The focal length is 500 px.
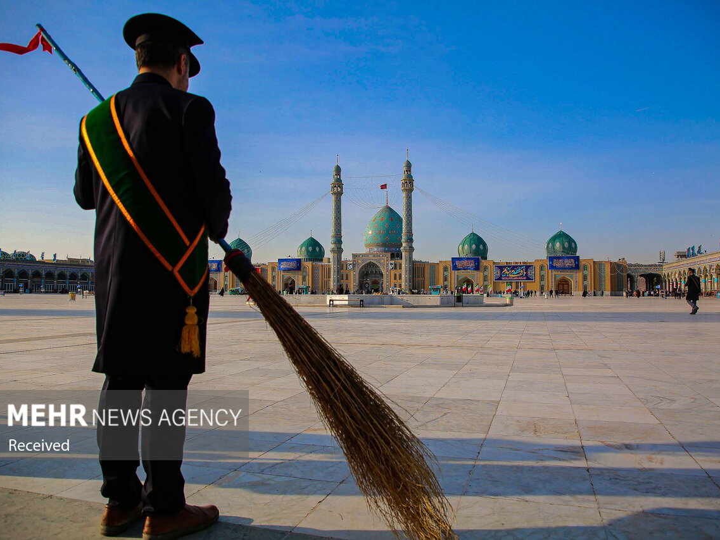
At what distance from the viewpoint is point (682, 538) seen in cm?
152

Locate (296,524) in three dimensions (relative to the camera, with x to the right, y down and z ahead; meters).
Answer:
(-0.21, 0.82, 1.63)

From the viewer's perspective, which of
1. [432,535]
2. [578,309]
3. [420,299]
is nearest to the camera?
[432,535]

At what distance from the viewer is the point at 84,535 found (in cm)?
157

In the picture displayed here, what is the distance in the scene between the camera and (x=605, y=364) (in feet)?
16.5

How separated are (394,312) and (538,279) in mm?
41758

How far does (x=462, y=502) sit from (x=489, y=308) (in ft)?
67.0

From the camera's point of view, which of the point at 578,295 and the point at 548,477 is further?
the point at 578,295

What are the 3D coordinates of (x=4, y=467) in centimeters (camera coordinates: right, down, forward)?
(-149, 83, 214)

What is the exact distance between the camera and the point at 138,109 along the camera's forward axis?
1.62 meters

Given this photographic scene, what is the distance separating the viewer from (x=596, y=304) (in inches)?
990

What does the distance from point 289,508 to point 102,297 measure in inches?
37.6

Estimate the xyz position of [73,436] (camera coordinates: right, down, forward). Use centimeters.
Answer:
(-147, 85, 260)

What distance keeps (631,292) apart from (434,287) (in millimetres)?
21508

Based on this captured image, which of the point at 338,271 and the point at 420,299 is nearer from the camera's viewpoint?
the point at 420,299

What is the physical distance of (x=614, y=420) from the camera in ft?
9.48

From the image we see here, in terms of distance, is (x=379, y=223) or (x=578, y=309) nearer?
(x=578, y=309)

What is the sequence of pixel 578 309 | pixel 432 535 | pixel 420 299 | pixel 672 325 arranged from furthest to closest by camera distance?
pixel 420 299, pixel 578 309, pixel 672 325, pixel 432 535

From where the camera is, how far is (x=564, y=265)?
53.5 metres

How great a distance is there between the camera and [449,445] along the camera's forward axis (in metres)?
2.45

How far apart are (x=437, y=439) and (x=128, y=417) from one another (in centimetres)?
151

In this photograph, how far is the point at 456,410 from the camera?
312 centimetres

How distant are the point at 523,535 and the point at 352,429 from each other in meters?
0.62
